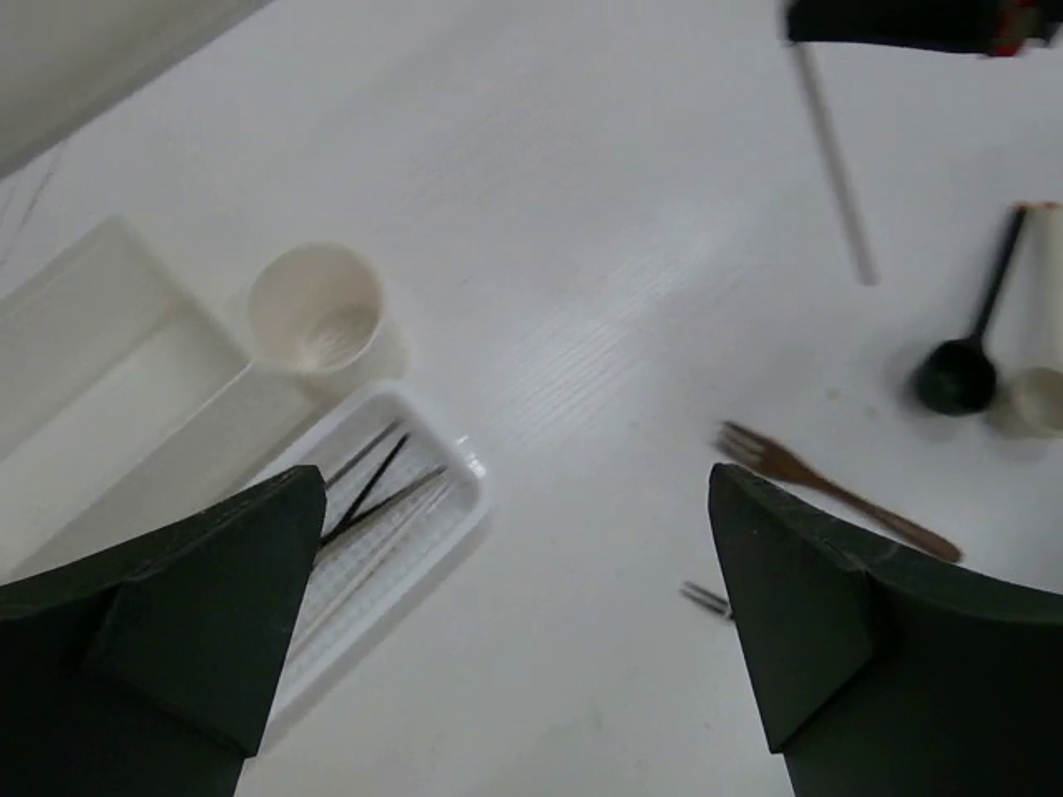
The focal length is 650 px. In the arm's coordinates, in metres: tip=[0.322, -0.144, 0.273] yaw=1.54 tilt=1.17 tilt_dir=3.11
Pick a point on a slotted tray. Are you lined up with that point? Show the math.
Slotted tray: at (416, 523)
Going straight down, the gripper lands at: (528, 551)
Error right in the image ≈ -0.068 m
Error up in the image ≈ 0.017 m
Image right, in the arm's axes = (cos(yaw), sin(yaw)) = (cos(1.54), sin(1.54)) = (0.031, 1.000)
Image up, in the arm's axes = (-sin(yaw), cos(yaw)) = (-1.000, 0.031)
Move = error right * image right + error up * image up = -0.068 * (0.031, 1.000) + 0.017 * (-1.000, 0.031) = (-0.019, -0.067) m
Target = tip + move = (0.322, -0.144) + (-0.019, -0.067) = (0.303, -0.211) m
Length of the move = sqrt((-0.019)^2 + (-0.067)^2) = 0.070 m
Lined up (within 0.02 m)? 0.070 >= 0.02, so no
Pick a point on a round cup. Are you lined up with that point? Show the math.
Round cup: at (318, 311)
Going straight down, the gripper lands at: (528, 551)
Error right in the image ≈ -0.132 m
Error up in the image ≈ 0.149 m
Image right, in the arm's axes = (cos(yaw), sin(yaw)) = (cos(1.54), sin(1.54)) = (0.031, 1.000)
Image up, in the arm's axes = (-sin(yaw), cos(yaw)) = (-1.000, 0.031)
Move = error right * image right + error up * image up = -0.132 * (0.031, 1.000) + 0.149 * (-1.000, 0.031) = (-0.153, -0.127) m
Target = tip + move = (0.322, -0.144) + (-0.153, -0.127) = (0.169, -0.271) m
Length of the move = sqrt((-0.153)^2 + (-0.127)^2) = 0.199 m
Lined up (within 0.02 m)? 0.199 >= 0.02, so no
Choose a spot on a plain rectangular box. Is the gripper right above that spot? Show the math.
Plain rectangular box: at (100, 374)
Going straight down, the gripper lands at: (528, 551)
Error right in the image ≈ -0.274 m
Error up in the image ≈ 0.112 m
Image right, in the arm's axes = (cos(yaw), sin(yaw)) = (cos(1.54), sin(1.54)) = (0.031, 1.000)
Image up, in the arm's axes = (-sin(yaw), cos(yaw)) = (-1.000, 0.031)
Move = error right * image right + error up * image up = -0.274 * (0.031, 1.000) + 0.112 * (-1.000, 0.031) = (-0.120, -0.271) m
Target = tip + move = (0.322, -0.144) + (-0.120, -0.271) = (0.202, -0.415) m
Length of the move = sqrt((-0.120)^2 + (-0.271)^2) = 0.296 m
Lined up (within 0.02 m)? 0.296 >= 0.02, so no
